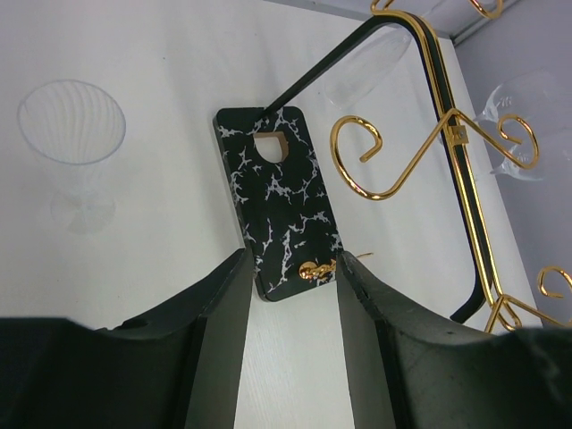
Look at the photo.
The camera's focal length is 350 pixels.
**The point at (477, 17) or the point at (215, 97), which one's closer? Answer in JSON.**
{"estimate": "point at (215, 97)"}

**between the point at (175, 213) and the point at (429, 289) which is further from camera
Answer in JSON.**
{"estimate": "point at (429, 289)"}

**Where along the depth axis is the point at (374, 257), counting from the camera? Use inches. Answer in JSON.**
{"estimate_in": 21.8}

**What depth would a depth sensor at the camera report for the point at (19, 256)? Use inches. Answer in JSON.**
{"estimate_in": 13.3}

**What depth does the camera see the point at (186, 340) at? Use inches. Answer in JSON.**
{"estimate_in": 2.6}

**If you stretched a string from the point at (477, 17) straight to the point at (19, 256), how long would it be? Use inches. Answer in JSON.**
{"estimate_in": 38.9}

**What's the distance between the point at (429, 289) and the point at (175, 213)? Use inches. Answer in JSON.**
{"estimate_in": 17.1}

